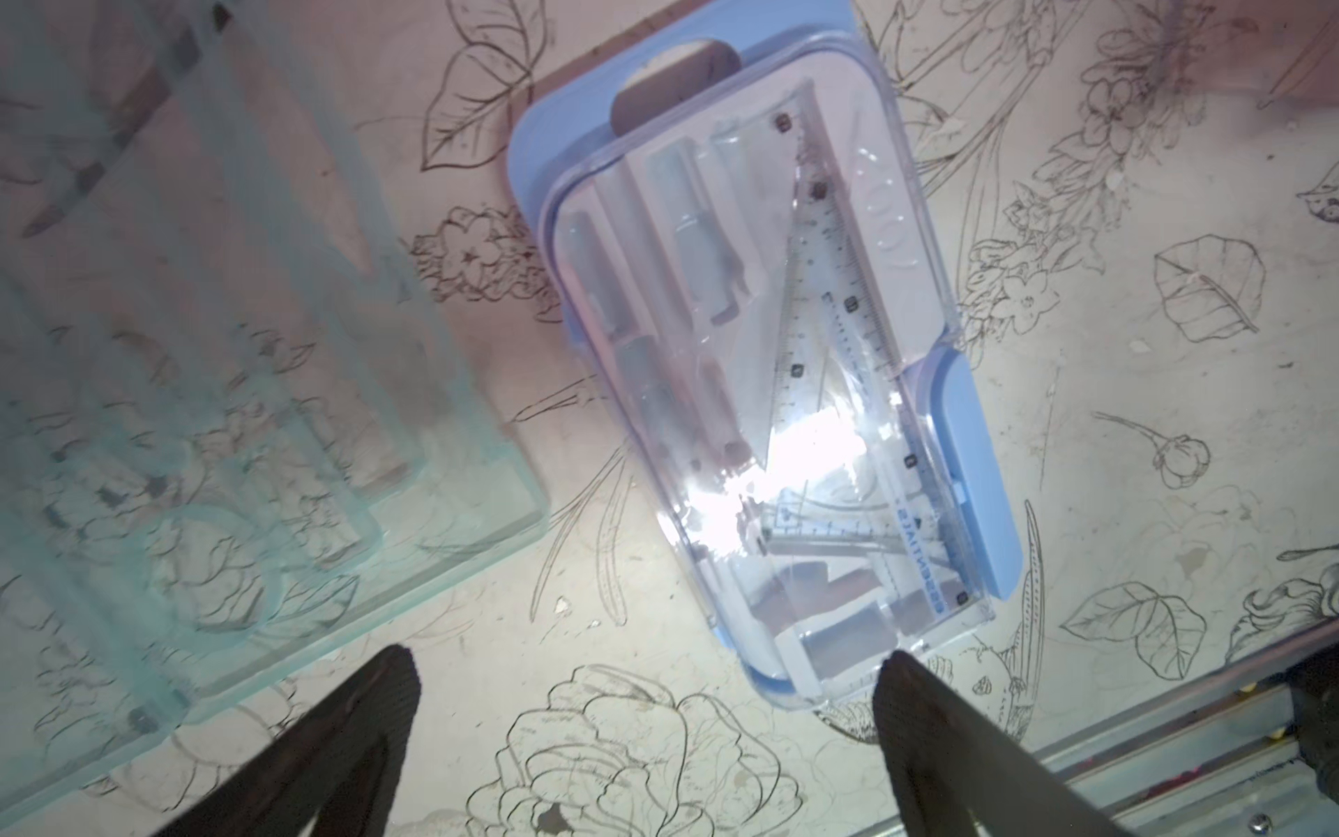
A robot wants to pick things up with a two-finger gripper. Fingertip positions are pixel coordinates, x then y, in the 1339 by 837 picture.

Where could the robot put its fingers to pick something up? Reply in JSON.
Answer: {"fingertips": [[443, 541], [483, 603]]}

